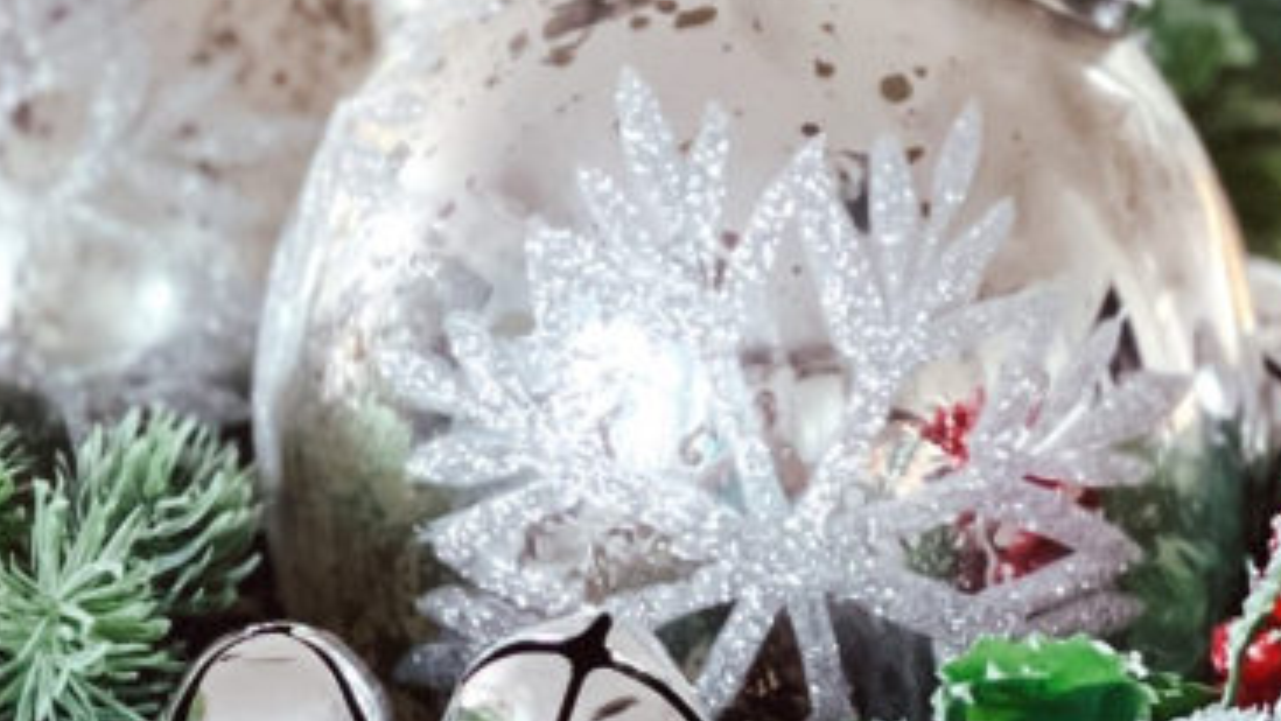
Operator: Tell me the distance between the camera and the mercury glass ornament @ <764, 288>. Measure in mm. Answer in JSON.
Robot: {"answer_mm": 853}
